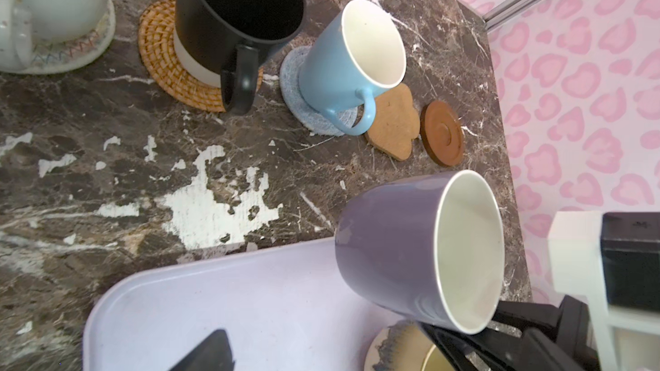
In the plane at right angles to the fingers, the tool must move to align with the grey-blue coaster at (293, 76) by 0.09 meters left and 0.03 meters up.
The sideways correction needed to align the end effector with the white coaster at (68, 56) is 0.22 meters left.
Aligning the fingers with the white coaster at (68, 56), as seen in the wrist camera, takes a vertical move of 0.06 meters up.
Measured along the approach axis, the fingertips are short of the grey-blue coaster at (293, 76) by 0.30 meters.
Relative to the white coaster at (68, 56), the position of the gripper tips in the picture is lower.
